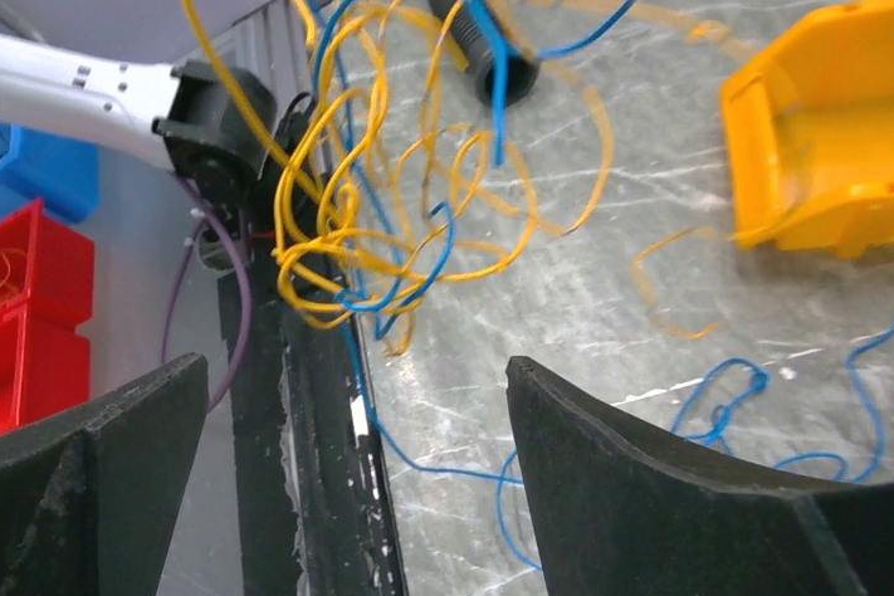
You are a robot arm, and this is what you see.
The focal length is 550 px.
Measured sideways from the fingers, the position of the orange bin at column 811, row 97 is 282 millimeters to the right.
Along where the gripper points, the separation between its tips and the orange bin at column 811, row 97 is 239 millimeters.
